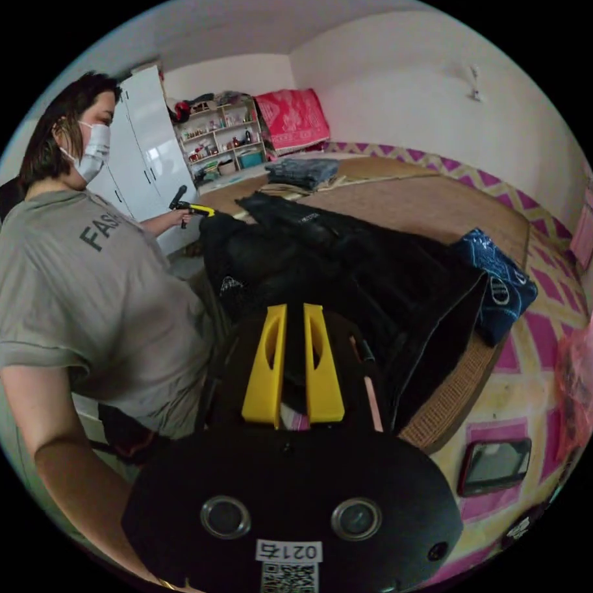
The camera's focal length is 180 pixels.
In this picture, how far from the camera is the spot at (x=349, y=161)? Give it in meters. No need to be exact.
about 1.51 m
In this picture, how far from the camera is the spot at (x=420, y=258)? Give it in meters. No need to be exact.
about 0.37 m
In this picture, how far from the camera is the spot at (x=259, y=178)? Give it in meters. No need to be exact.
about 1.41 m
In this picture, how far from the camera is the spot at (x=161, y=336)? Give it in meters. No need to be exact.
about 0.36 m
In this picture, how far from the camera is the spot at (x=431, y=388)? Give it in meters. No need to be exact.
about 0.21 m
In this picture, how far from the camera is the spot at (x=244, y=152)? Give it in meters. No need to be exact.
about 2.28 m
